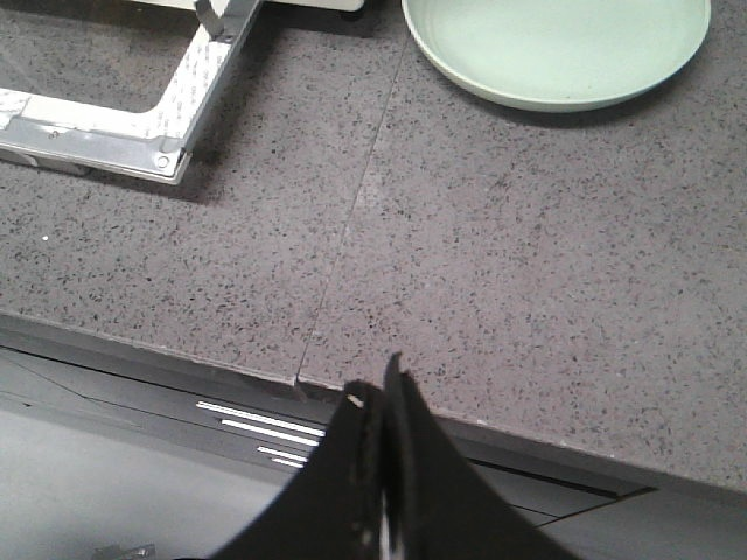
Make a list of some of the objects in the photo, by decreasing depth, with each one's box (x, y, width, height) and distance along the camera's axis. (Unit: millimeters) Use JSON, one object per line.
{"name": "pale green plate", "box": [403, 0, 308, 112], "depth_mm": 388}
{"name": "silver metal frame", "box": [0, 0, 264, 184], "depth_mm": 330}

